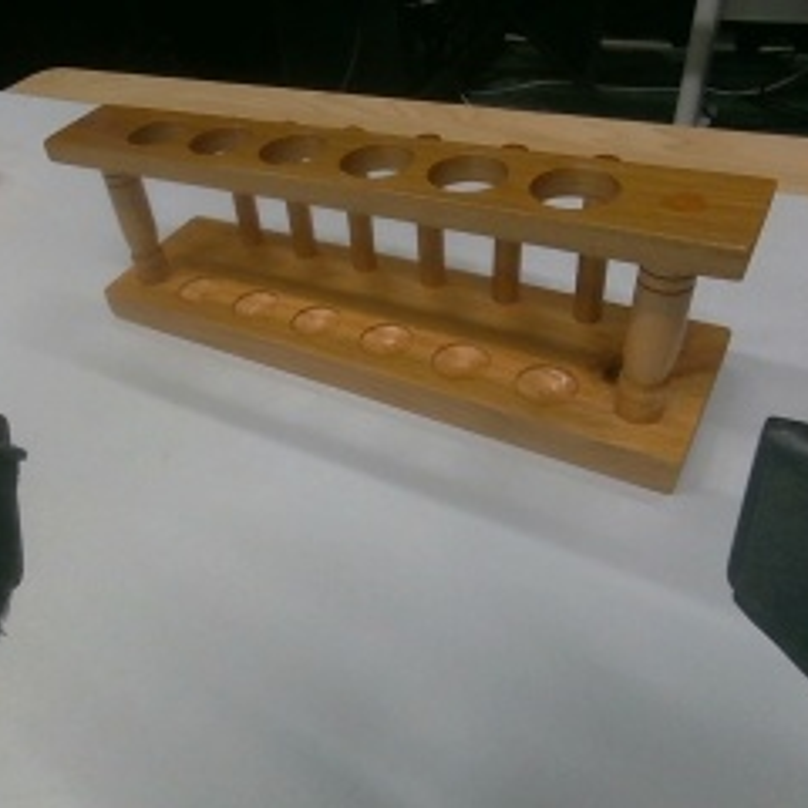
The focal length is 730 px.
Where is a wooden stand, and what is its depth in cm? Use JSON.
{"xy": [574, 375], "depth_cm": 24.1}
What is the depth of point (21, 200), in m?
0.445
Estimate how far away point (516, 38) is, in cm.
204.3
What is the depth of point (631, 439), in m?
0.218
